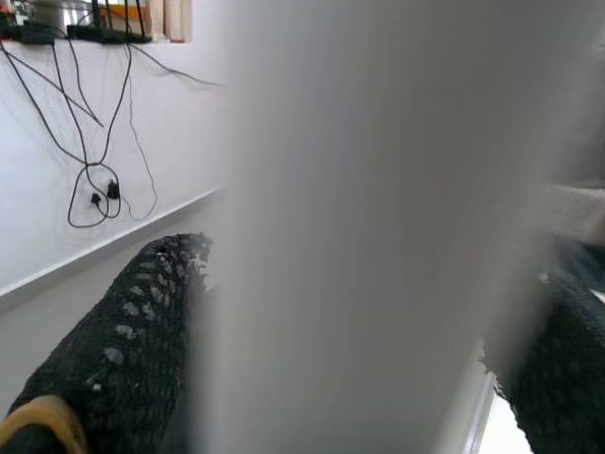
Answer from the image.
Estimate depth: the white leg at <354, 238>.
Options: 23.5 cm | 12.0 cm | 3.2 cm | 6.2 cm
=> 6.2 cm
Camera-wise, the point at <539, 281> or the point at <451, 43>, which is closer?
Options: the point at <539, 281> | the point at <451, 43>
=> the point at <451, 43>
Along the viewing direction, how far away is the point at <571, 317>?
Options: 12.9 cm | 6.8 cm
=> 6.8 cm
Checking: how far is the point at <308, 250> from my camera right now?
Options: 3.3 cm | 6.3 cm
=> 6.3 cm
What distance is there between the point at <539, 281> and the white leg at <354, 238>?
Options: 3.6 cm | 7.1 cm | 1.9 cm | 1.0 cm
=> 3.6 cm
